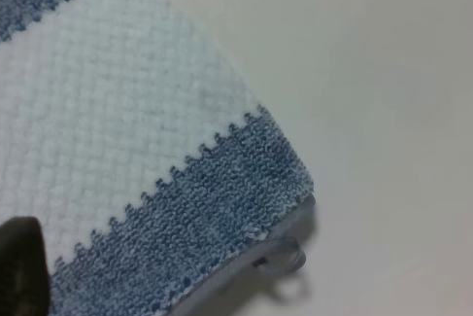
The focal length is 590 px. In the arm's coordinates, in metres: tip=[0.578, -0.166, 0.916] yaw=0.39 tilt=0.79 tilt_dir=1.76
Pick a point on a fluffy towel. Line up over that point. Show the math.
Fluffy towel: at (95, 119)
Going straight down, the gripper lands at: (179, 296)
Error right in the image ≈ -0.039 m
Error up in the image ≈ 0.072 m
Image right, in the arm's axes = (cos(yaw), sin(yaw)) = (cos(0.39), sin(0.39)) = (0.925, 0.380)
Image up, in the arm's axes = (-sin(yaw), cos(yaw)) = (-0.380, 0.925)
Move = error right × image right + error up × image up = -0.039 × (0.925, 0.380) + 0.072 × (-0.380, 0.925) = (-0.063, 0.052) m
Goal = tip + move = (0.578, -0.166) + (-0.063, 0.052) = (0.515, -0.114) m
Length of the move = √((-0.063)² + 0.052²) = 0.082 m
Lined up to begin with (within 0.02 m)? 0.082 ≥ 0.02, so no
